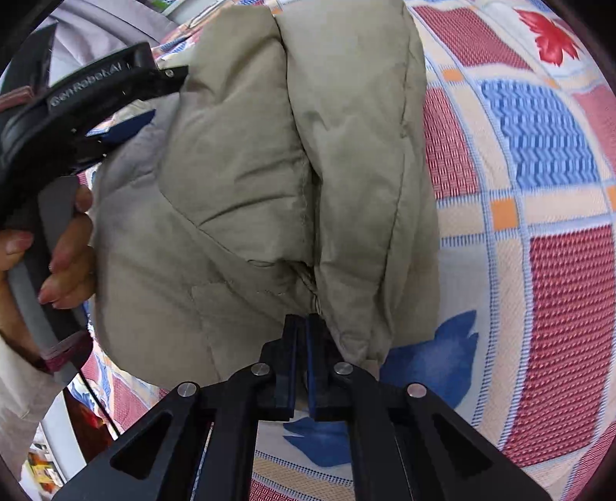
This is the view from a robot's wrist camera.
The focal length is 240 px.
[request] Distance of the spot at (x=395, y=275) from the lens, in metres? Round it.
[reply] 0.10 metres
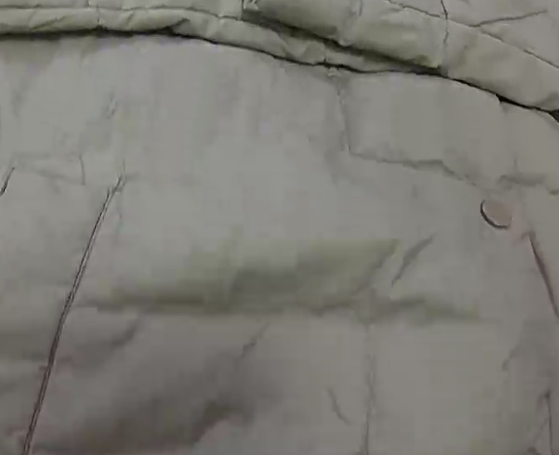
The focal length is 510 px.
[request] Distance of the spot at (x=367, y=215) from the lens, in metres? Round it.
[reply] 0.18 metres
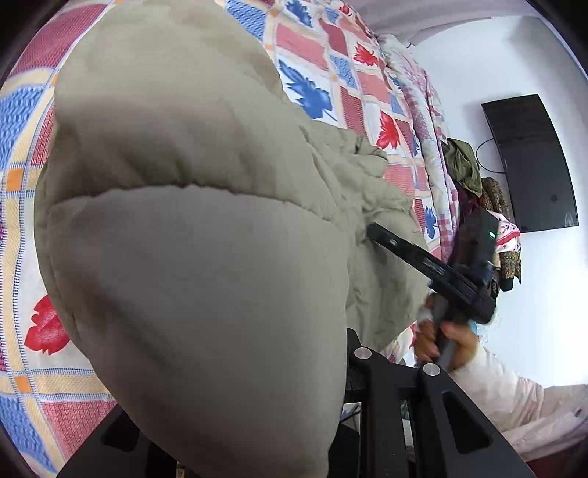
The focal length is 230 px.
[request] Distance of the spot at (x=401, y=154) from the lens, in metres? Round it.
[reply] 0.55 metres
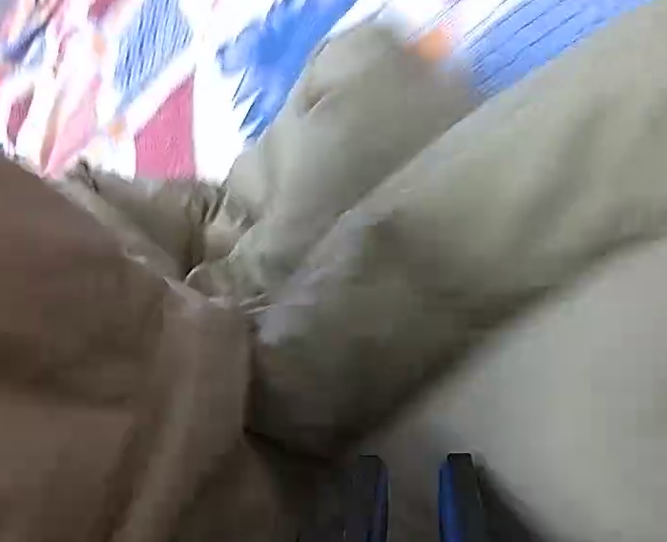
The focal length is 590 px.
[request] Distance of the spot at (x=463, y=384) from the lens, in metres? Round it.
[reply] 0.13 metres
